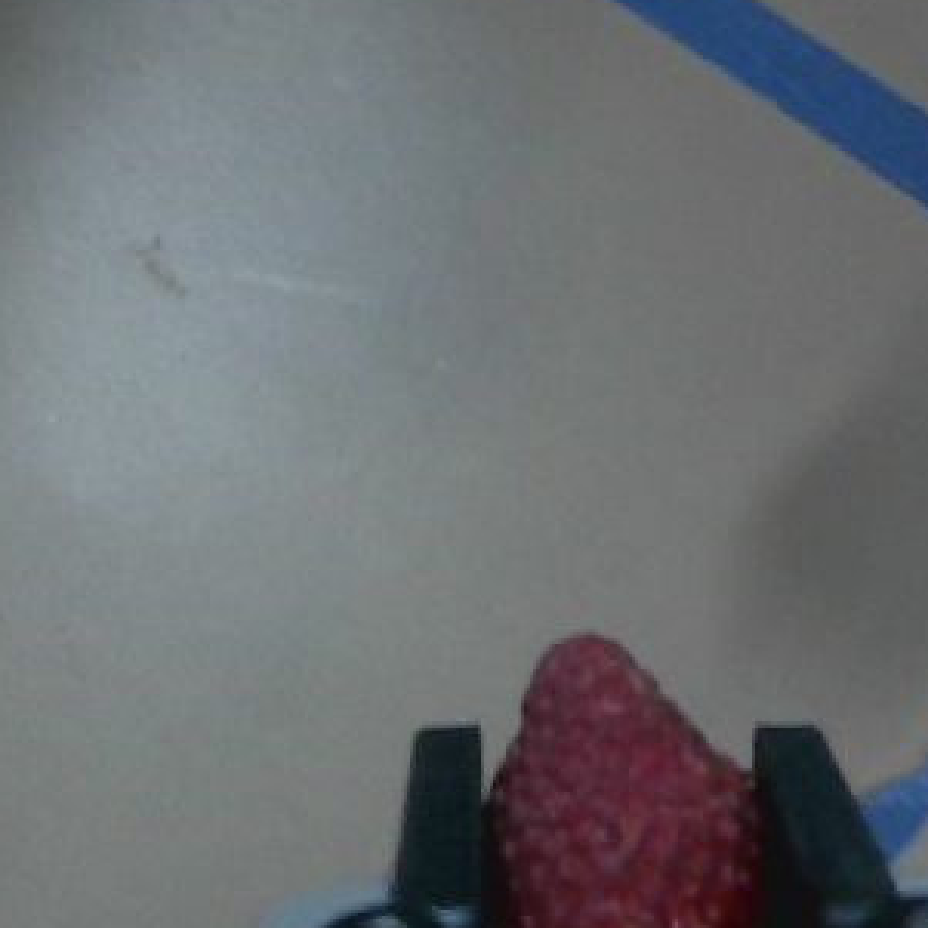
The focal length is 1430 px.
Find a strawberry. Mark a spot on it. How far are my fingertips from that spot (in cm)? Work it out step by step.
Where the fingertips would meet: pixel (619, 820), depth ~ 16.0 cm
Strawberry: pixel (618, 821), depth ~ 13.4 cm
Forward = object depth - fingertip depth = 13.4 - 16.0 = -2.6 cm
Right of the fingertips ~ -0.2 cm
Down from the fingertips ~ -0.9 cm
Straight-line distance = sqrt(forward**2 + right**2 + down**2) = sqrt((-2.6)**2 + (-0.2)**2 + (-0.9)**2) = 2.8 cm
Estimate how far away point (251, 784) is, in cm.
21.8
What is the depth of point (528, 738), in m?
0.145
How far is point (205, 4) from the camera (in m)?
0.196
